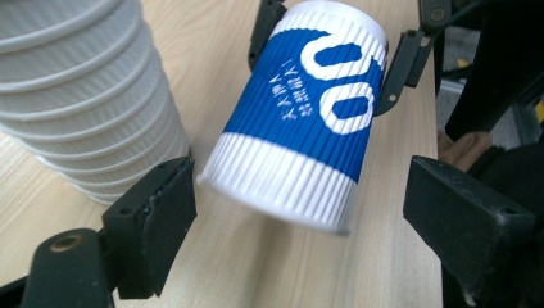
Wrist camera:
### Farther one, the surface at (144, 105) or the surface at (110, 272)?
surface at (144, 105)

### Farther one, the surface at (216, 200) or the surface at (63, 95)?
surface at (216, 200)

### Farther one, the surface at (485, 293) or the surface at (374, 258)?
surface at (374, 258)

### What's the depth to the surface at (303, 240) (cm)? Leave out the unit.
17.9

